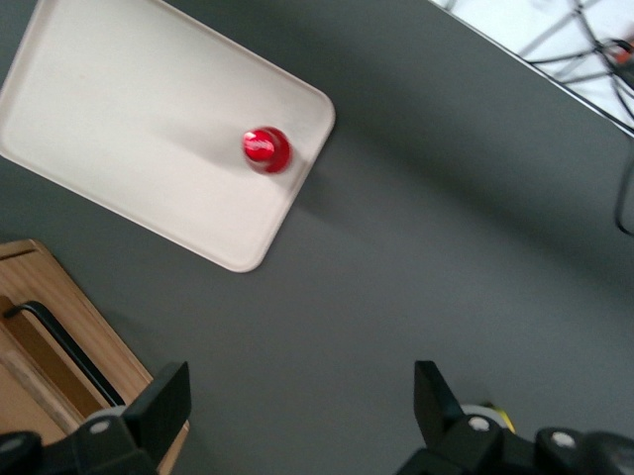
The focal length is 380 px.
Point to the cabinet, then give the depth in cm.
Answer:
[45, 346], 41.4 cm

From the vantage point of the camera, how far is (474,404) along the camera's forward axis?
0.594 meters

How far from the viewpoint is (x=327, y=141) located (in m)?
0.516

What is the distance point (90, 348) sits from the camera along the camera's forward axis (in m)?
0.472

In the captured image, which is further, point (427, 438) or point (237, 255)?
point (237, 255)

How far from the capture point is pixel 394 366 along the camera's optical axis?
574 mm

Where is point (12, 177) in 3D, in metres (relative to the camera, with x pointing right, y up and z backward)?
(-0.407, 0.079, -0.497)

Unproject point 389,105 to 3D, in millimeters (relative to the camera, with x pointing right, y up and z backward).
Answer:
(92, 179, -514)

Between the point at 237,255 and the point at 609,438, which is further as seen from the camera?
the point at 237,255

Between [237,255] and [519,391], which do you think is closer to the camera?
[237,255]

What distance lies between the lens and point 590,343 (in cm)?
59.1

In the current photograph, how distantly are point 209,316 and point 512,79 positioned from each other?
0.536 metres

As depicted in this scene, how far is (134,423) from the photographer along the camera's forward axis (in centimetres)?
10.5

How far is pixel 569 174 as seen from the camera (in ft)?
1.790

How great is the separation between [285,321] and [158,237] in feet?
0.693

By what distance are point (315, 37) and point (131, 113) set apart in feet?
0.851

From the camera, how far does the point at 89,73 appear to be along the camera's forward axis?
482 mm

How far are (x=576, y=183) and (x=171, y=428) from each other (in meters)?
0.612

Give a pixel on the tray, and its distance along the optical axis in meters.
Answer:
(119, 129), 0.494 meters
